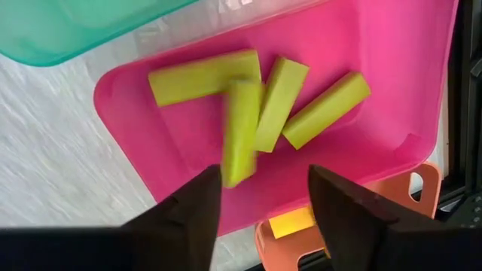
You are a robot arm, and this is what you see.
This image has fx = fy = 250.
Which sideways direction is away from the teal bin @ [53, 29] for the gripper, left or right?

Right.

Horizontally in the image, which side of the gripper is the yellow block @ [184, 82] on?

Left.

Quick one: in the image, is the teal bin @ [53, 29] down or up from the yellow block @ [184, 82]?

Up.

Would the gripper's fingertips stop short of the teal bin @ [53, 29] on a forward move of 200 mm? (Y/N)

N.

